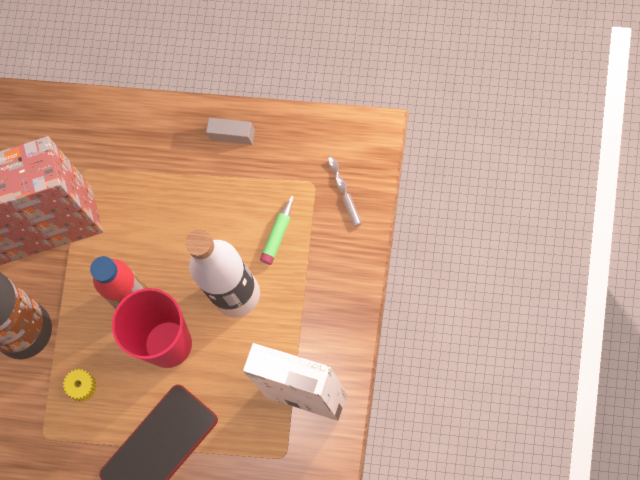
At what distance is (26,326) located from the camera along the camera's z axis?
80.73 inches

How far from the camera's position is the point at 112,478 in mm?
2065

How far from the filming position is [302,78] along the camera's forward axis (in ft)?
10.14

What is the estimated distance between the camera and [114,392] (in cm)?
210.3

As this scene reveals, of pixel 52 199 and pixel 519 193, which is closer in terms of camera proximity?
pixel 52 199

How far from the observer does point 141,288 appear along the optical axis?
2.08 meters

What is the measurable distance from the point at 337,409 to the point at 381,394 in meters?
0.89

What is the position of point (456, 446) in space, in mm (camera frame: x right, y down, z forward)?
(229, 347, 2867)

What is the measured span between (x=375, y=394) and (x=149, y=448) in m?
0.89

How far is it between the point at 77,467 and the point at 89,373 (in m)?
0.12

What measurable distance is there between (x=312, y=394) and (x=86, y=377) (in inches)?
13.01

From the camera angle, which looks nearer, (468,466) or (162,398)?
(162,398)

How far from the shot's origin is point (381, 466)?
2.88 metres

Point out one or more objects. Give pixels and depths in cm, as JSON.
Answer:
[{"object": "box", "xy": [296, 381], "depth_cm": 190.9}]

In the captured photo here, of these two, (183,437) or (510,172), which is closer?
(183,437)

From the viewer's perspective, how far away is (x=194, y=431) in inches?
81.38

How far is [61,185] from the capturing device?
1.98 meters

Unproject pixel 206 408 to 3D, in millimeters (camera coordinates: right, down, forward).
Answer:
(-138, 205, 2073)
